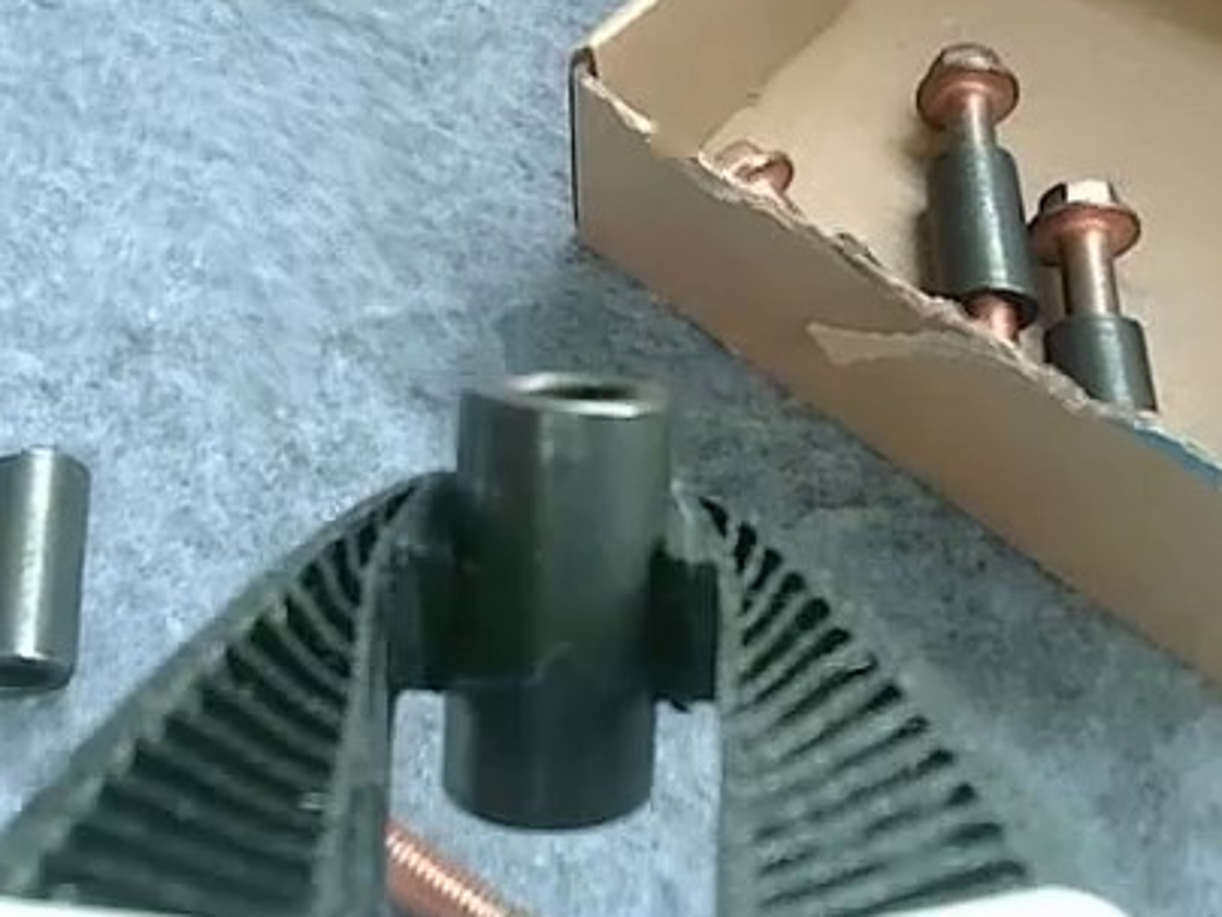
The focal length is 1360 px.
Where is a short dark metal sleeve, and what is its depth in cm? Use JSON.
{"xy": [25, 567], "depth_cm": 21.0}
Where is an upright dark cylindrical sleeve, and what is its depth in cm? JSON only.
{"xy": [555, 637], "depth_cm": 11.4}
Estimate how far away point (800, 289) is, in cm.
22.4
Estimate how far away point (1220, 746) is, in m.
0.217
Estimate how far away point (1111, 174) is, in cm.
28.5
